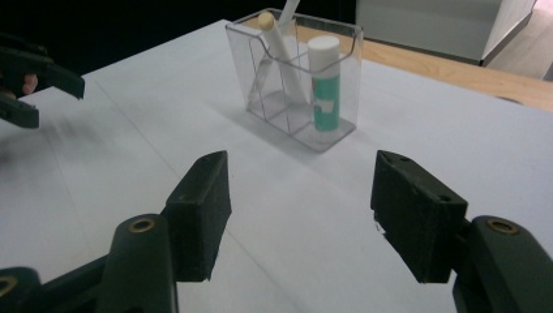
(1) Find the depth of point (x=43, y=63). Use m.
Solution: It's roughly 0.301m from the lens.
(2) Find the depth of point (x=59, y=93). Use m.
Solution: It's roughly 0.453m from the lens.
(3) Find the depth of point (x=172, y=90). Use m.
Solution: It's roughly 0.413m from the lens.
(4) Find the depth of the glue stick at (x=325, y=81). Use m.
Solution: It's roughly 0.222m from the lens.
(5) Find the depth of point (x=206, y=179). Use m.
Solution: It's roughly 0.082m from the lens.
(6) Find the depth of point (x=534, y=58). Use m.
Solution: It's roughly 1.403m from the lens.
